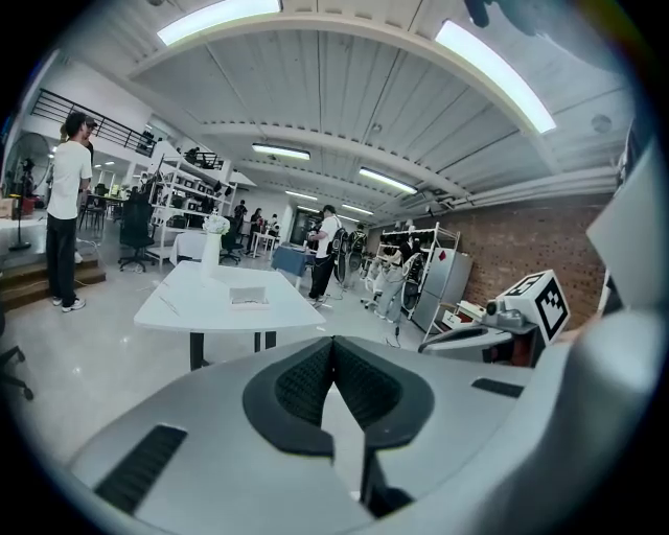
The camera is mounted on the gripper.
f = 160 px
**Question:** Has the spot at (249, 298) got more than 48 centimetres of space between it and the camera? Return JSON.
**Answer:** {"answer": true}

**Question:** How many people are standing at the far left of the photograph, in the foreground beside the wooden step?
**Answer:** There is one person standing beside the wooden step at the far left.

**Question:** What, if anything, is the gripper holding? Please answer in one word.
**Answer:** Nothing

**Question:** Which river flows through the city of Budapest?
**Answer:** The Danube flows through the city of Budapest.

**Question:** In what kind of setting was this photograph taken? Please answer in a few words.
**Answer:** A large indoor workshop or office

